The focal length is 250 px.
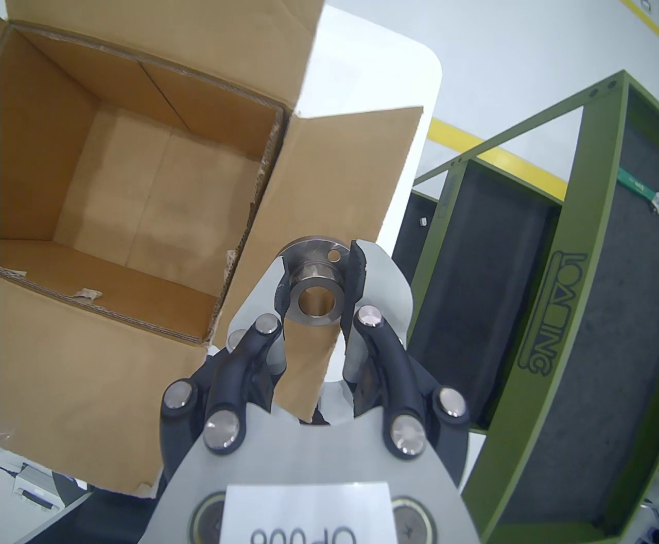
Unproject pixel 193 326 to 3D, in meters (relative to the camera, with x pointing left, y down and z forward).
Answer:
(0.129, 0.066, 0.253)

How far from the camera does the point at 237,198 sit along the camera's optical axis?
371mm

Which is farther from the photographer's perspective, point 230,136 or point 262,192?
point 230,136

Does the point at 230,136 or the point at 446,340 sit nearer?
the point at 230,136

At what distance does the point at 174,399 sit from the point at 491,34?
1.743 meters

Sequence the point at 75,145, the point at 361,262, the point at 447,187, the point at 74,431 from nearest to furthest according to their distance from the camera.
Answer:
the point at 361,262, the point at 74,431, the point at 75,145, the point at 447,187

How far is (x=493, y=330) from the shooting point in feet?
2.175

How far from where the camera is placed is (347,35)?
0.373 m

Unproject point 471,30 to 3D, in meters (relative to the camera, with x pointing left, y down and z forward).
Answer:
(-0.724, -1.090, 1.041)

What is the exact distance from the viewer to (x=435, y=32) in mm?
1017

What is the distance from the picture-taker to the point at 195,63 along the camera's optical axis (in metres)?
0.206

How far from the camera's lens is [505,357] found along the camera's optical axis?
67.1 cm

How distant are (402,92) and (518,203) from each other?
0.485 metres

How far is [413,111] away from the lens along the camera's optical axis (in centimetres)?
15.7

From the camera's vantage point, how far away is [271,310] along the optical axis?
0.097 metres

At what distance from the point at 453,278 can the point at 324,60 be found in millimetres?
558

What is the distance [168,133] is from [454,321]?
73.6cm
